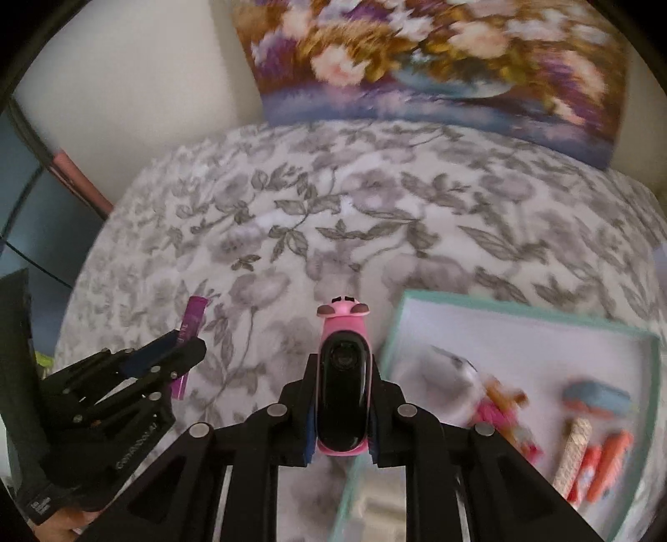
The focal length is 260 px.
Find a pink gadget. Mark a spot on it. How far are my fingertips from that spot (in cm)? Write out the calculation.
Where the fingertips would meet: at (340, 364), depth ~ 12.9 cm
Pink gadget: at (346, 356), depth ~ 9.3 cm
Forward = object depth - fingertip depth = 9.3 - 12.9 = -3.6 cm
Right of the fingertips ~ 0.2 cm
Down from the fingertips ~ -1.3 cm
Total distance = sqrt(forward**2 + right**2 + down**2) = sqrt((-3.6)**2 + 0.2**2 + (-1.3)**2) = 3.8 cm
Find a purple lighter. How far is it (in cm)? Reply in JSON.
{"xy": [195, 307], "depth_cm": 17.0}
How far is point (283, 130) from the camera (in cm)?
37.0
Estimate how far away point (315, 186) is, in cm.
28.7
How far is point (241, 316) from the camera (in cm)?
23.8
